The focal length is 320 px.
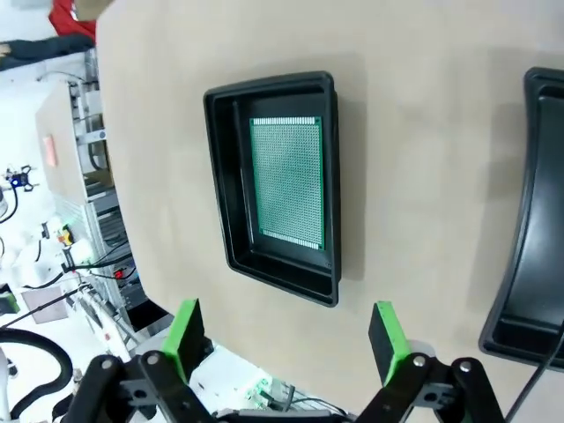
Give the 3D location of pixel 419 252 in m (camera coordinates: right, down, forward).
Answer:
(0.107, 0.025, 0.229)

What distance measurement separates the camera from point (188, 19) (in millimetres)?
297

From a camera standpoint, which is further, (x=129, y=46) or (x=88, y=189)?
(x=88, y=189)

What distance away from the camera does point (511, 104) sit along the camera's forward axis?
0.152 m

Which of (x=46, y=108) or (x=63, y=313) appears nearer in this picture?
(x=46, y=108)

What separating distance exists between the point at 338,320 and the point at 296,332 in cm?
7.0

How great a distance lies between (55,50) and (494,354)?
316.1 centimetres

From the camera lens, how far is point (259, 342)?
0.410 meters

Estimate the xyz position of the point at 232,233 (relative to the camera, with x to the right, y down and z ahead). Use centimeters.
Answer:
(-5.2, 1.4, 32.7)

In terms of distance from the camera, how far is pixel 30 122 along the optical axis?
2.163 meters

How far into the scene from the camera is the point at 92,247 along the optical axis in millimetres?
1366

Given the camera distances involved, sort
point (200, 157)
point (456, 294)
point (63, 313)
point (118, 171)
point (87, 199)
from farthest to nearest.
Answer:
point (63, 313)
point (87, 199)
point (118, 171)
point (200, 157)
point (456, 294)

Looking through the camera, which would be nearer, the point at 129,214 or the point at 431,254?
the point at 431,254

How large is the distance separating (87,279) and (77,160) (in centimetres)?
80.8

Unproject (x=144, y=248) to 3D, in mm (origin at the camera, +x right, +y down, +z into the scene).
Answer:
(-262, 52, 558)

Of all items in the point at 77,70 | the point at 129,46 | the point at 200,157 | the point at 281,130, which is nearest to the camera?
the point at 281,130

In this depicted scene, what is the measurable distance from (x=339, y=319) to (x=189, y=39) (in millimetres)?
348

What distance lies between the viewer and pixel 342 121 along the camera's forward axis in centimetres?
23.5

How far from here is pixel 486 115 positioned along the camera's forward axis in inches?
6.54

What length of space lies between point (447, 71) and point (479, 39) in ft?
0.112

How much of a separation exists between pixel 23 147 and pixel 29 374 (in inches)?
78.78

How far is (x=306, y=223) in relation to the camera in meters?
0.289

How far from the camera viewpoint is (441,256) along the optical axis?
218 millimetres
